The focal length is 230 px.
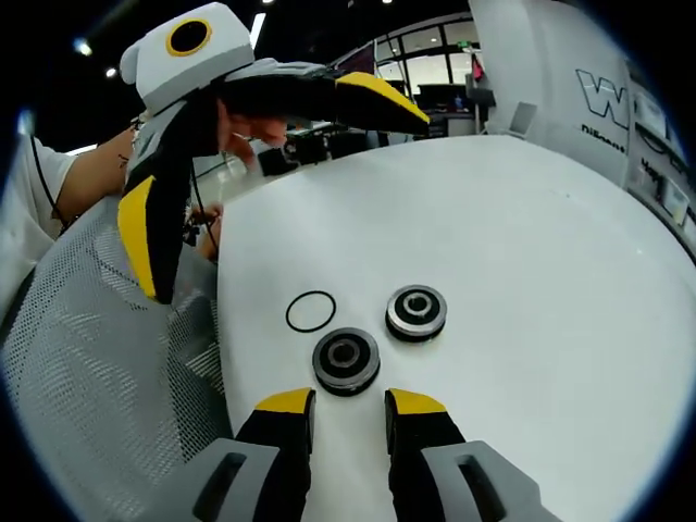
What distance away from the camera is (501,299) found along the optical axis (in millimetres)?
161

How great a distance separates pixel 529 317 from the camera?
0.143 meters

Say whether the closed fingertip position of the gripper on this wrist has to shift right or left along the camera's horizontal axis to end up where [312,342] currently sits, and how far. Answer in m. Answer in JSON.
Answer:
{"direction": "left", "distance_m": 0.033}

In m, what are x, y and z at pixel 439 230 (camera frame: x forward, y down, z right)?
(0.245, -0.054, 0.101)

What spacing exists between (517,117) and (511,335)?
2404 millimetres

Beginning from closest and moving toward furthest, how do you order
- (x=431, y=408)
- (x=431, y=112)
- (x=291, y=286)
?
(x=431, y=408), (x=291, y=286), (x=431, y=112)

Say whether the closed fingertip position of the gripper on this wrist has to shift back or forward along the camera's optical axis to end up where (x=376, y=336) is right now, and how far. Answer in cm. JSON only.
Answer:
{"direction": "forward", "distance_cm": 3.6}

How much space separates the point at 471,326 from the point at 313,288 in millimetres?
138

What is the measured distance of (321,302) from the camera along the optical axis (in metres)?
0.195

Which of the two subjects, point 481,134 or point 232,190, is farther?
point 232,190

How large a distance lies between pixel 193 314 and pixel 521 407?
29.5 centimetres

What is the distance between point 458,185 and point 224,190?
3.940m

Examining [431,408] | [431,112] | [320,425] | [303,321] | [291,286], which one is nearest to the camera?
[431,408]

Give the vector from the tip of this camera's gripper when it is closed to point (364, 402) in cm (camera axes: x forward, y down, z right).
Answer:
(0.1, 1.6, 0.4)

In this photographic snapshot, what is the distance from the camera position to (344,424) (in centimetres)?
11.8

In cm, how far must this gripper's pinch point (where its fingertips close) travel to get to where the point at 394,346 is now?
4.0

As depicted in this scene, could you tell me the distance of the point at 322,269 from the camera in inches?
8.95

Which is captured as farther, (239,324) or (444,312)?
(239,324)

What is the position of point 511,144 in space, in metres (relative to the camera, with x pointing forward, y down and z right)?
(0.603, -0.502, 0.606)

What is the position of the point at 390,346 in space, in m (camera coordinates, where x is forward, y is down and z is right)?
(0.154, 0.048, 0.028)

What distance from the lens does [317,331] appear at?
6.84 inches

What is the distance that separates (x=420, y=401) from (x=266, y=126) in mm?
184

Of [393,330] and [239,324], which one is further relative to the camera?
[239,324]

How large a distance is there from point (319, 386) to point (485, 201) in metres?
0.318

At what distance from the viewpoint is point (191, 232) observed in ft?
1.855

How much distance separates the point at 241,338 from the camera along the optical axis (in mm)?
178

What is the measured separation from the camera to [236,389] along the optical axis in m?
0.142
